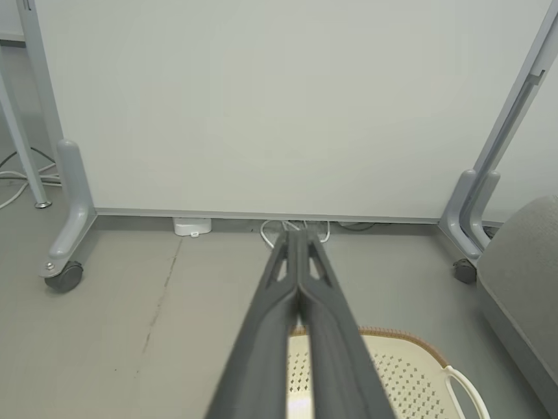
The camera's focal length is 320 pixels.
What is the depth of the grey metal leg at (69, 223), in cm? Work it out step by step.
True span ≈ 24.0 cm
Endpoints: (63, 270), (80, 156)
Span in pixels = √((80 - 63)² + (270 - 156)²) = 115 px
Distance = focal length × true span / span in pixels = 320 × 24.0 / 115 = 66.8 cm
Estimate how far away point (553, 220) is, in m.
0.527
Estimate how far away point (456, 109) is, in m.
0.725
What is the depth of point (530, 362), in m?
0.535
